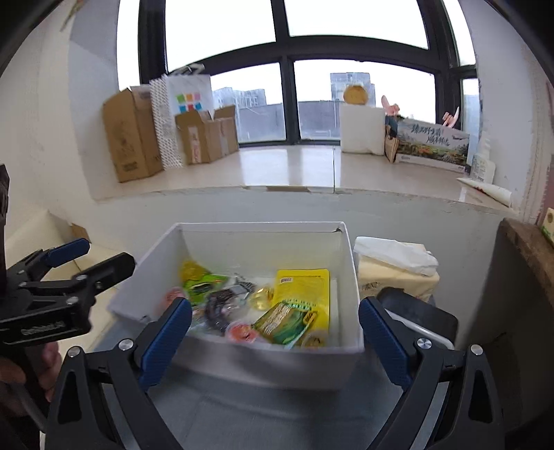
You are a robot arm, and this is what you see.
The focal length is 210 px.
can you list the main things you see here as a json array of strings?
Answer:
["white bin with assorted items", "yellow packet", "green packet", "cardboard boxes", "windowsill", "window", "black robot gripper", "table"]
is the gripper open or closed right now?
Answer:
it's open
What's the camera depth reading for the point seen at (395,273), in centimetres?
Answer:
25.7
Please estimate how far the yellow pouch seen at (303,289) lies from the point seen at (395,273). In centimetres, please.
Answer:
14.0
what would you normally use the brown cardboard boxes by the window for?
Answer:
they're normally used for packing, storing or shipping things.
